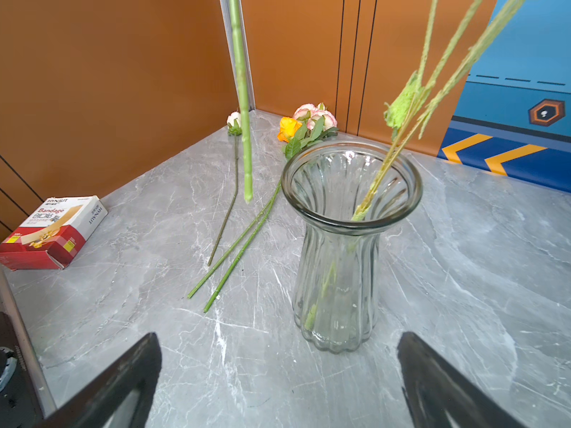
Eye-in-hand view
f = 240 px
Q1. Robot self-check: advance 30 centimetres in gripper direction; still short of the vase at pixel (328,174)? Return a boolean.
A1. False

Q2. left or right of the gripper, the vase?
A2. Right

Q3. tell me up or down in the wrist image to point at the vase
A3. Up

